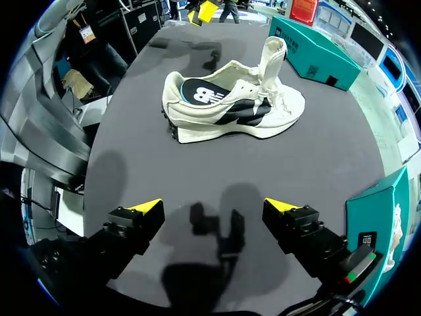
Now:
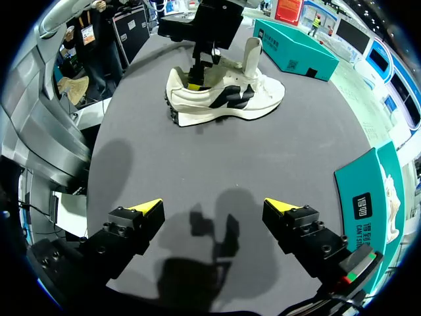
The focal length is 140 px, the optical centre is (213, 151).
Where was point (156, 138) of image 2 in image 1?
[153, 155]
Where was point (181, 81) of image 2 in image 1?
[180, 91]
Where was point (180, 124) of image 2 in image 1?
[180, 140]
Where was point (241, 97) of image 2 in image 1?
[254, 113]
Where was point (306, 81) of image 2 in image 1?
[326, 90]
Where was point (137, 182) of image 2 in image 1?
[132, 203]
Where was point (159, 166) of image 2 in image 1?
[155, 189]
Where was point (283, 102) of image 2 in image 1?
[301, 116]
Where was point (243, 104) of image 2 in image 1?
[257, 121]
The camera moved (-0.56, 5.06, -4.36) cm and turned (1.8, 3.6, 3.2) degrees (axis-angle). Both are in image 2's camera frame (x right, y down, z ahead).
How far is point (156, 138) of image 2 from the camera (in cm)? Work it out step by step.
Same point in image 1: (153, 155)
Lens distortion: too large to triangulate
Estimated depth ≈ 28.9 cm
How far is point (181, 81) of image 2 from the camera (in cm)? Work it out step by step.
Same point in image 1: (180, 91)
Lens distortion: too large to triangulate
Estimated depth ≈ 22.9 cm
